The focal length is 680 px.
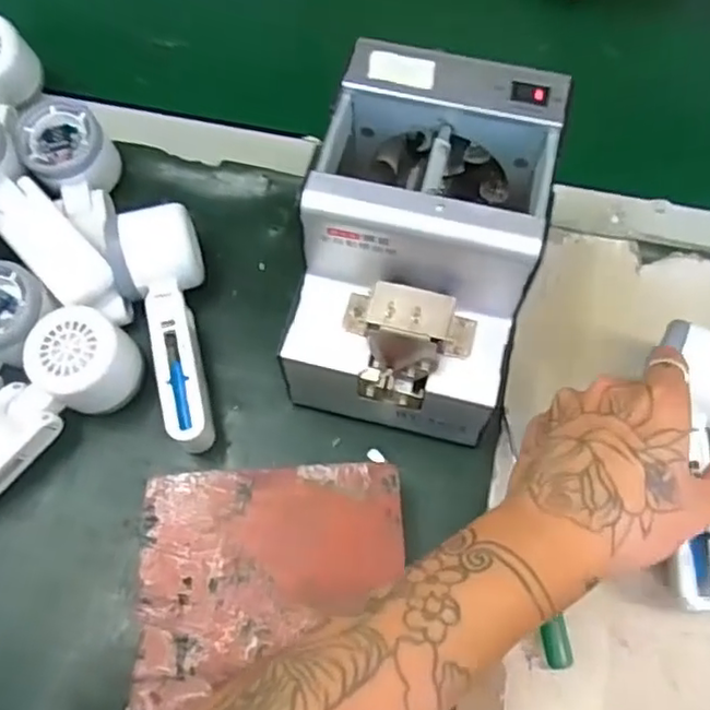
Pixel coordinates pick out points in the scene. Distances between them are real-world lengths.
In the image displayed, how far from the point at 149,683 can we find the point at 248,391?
0.188m

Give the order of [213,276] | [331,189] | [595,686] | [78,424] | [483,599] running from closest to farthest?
1. [483,599]
2. [331,189]
3. [595,686]
4. [78,424]
5. [213,276]

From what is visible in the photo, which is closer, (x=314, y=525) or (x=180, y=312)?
(x=314, y=525)

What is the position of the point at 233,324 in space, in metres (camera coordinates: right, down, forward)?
(-0.086, -0.021, 0.485)

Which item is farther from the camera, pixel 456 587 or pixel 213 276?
pixel 213 276

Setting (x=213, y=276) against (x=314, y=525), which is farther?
(x=213, y=276)

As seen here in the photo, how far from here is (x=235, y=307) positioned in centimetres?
48.9

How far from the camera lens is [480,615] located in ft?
0.951

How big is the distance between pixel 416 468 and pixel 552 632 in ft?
0.393

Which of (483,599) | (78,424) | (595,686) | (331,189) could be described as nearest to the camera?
(483,599)

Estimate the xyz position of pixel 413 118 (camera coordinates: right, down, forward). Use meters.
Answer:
(0.033, -0.134, 0.386)

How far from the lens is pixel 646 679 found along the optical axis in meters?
0.380

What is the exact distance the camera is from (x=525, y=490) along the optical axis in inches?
12.98

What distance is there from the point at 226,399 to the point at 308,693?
0.223 meters

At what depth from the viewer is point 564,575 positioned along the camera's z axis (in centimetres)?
30.0

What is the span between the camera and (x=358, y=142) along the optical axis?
16.33 inches

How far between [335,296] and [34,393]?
195 mm

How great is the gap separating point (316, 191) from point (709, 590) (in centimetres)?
29.7

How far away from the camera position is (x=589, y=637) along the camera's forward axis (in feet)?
1.279

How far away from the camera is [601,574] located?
11.96 inches

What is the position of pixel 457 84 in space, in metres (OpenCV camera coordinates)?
(0.057, -0.150, 0.378)

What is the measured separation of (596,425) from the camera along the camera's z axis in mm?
334

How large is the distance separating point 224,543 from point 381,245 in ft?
0.605
